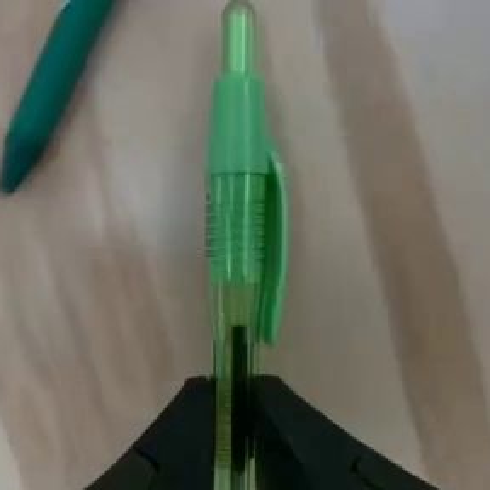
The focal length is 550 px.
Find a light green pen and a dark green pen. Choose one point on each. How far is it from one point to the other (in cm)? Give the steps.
Light green pen: at (245, 188), depth ≈ 9.7 cm
Dark green pen: at (31, 147), depth ≈ 11.0 cm
Difference across the image ≈ 4.3 cm
Depth difference = 11.0 - 9.7 = 1.3 cm
Distance = sqrt(difference across the image^2 + depth difference^2) = sqrt(4.3^2 + 1.3^2) = 4.5 cm
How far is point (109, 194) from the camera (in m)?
0.112
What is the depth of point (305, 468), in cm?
6.9
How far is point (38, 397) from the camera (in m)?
0.127
